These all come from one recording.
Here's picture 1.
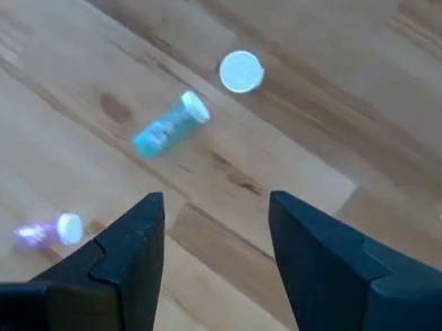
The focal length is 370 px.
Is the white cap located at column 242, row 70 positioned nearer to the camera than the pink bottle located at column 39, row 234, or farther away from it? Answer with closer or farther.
closer
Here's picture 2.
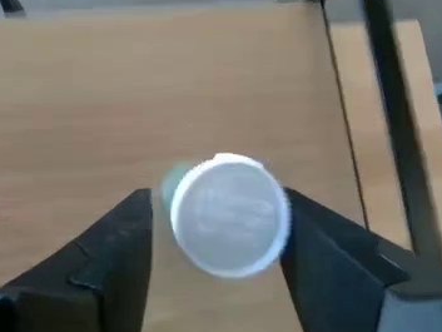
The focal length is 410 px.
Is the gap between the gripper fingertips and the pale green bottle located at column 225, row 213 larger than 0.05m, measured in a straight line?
Nope.
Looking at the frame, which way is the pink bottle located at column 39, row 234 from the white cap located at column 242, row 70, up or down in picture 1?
down
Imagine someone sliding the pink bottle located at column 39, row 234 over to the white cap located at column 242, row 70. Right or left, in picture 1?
right
